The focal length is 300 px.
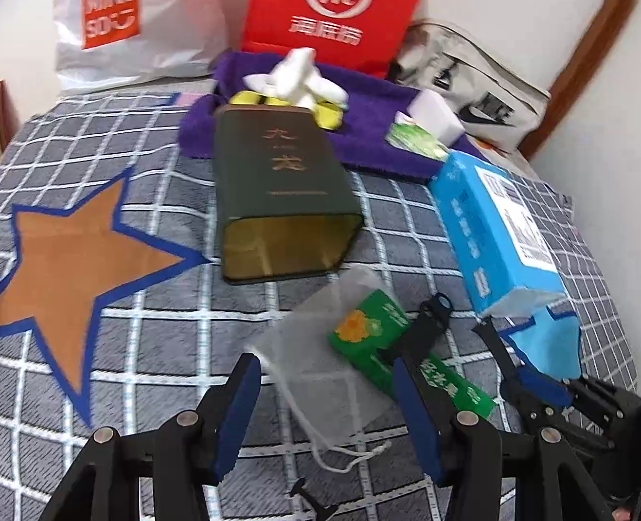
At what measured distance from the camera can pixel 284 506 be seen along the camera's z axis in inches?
4.50

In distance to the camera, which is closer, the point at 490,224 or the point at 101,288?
the point at 101,288

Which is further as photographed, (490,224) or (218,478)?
(490,224)

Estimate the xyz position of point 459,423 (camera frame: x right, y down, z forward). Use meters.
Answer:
(0.039, 0.045, 0.067)

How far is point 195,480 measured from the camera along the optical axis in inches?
2.05

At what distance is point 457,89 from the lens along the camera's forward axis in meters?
0.406

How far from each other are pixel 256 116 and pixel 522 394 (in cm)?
28.4

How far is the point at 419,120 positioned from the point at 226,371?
390mm

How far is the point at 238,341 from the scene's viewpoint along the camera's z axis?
16.2 centimetres

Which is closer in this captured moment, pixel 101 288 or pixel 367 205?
pixel 101 288

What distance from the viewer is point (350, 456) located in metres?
0.141

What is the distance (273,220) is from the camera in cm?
14.5

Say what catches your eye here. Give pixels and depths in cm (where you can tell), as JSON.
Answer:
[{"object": "purple towel", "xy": [371, 93], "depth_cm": 40.4}, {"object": "dark green tin", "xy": [278, 190], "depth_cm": 15.2}, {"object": "white mesh pouch", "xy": [322, 334]}, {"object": "green wipes packet", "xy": [381, 336], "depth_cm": 17.6}]

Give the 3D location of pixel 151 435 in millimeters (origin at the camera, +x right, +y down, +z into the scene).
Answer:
(-50, 50, 66)

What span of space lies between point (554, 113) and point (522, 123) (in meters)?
0.255

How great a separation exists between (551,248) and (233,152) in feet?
1.368

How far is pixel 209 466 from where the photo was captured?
0.058m

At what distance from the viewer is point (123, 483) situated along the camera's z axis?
0.049 metres
